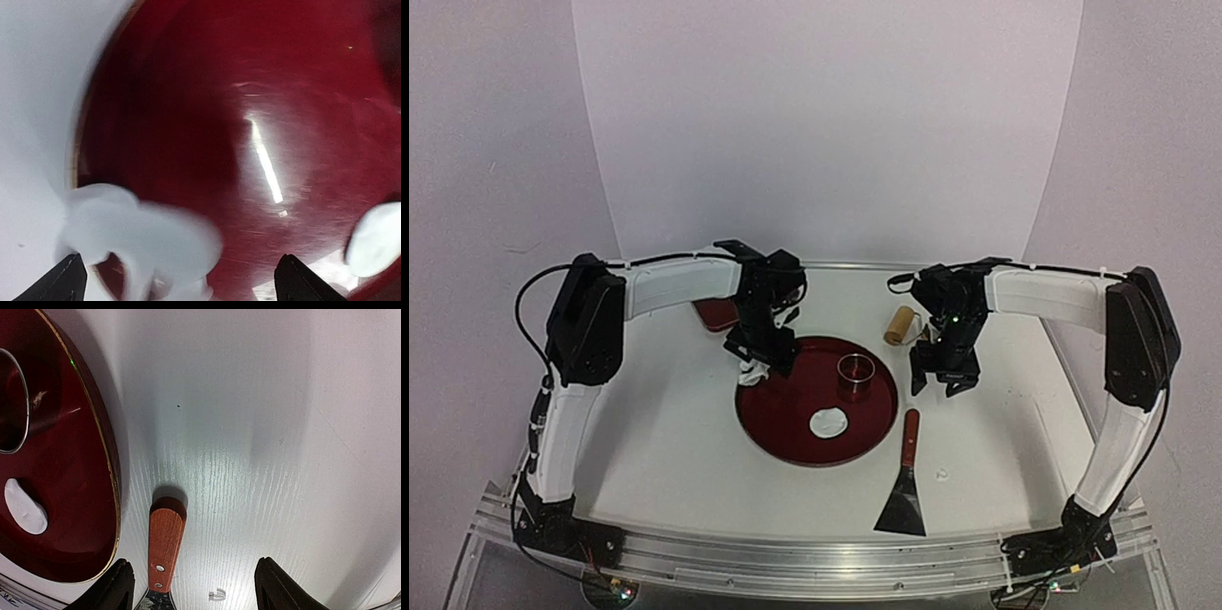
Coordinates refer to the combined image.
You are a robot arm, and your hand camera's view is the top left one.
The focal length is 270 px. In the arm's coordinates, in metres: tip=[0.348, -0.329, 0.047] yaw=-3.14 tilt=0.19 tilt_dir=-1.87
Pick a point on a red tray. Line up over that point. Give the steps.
Red tray: pixel (253, 54)
Going straight down, the gripper lands at: (182, 240)
Error right in the picture ~ 0.033 m
Error up in the picture ~ 0.080 m
Picture right, in the arm's axes = (cos(yaw), sin(yaw)) = (cos(-3.14), sin(-3.14)) = (-1.000, -0.002)
Picture up, in the arm's axes = (-sin(yaw), cos(yaw)) = (0.002, -1.000)
Move = error right * picture right + error up * picture up = 0.033 * (-1.000, -0.002) + 0.080 * (0.002, -1.000) = (-0.033, -0.080) m
Target = tip + move = (0.348, -0.329) + (-0.033, -0.080) = (0.315, -0.409) m
Distance to move = sqrt((-0.033)**2 + (-0.080)**2) = 0.087 m
Lined up already (within 0.02 m)? 0.087 >= 0.02, so no
